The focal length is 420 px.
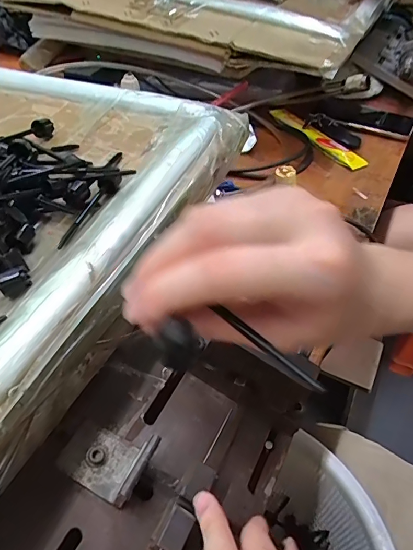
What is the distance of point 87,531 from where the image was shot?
247 mm

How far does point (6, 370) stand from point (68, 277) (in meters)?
0.062

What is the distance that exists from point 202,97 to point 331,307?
65.4cm

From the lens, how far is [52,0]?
0.688 metres

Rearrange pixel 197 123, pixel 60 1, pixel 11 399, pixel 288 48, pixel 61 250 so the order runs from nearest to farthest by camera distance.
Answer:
pixel 11 399 → pixel 61 250 → pixel 197 123 → pixel 288 48 → pixel 60 1

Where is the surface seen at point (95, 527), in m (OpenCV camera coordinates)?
(-0.066, 0.151, 0.249)

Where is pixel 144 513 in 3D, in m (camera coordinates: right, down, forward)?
(-0.039, 0.149, 0.261)

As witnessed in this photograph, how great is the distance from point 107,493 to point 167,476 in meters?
0.039

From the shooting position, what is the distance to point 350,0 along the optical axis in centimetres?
70.7

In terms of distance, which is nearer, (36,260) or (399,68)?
(36,260)

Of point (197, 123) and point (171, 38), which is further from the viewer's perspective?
point (171, 38)

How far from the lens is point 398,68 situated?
72.6 centimetres

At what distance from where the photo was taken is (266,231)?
0.157 metres

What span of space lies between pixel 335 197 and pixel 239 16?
35.7 cm

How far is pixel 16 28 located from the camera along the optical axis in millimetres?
904

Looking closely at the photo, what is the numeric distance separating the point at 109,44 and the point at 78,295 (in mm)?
674

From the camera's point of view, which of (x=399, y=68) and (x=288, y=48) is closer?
(x=288, y=48)

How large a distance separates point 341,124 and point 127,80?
349 millimetres

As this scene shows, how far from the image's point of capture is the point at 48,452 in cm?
26.1

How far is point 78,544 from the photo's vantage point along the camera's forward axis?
0.801 ft

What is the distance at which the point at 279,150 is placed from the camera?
0.643 meters

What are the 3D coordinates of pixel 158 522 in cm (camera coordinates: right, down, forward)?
(-3.0, 15.3, 26.0)

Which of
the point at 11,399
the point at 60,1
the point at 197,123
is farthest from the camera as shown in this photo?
the point at 60,1
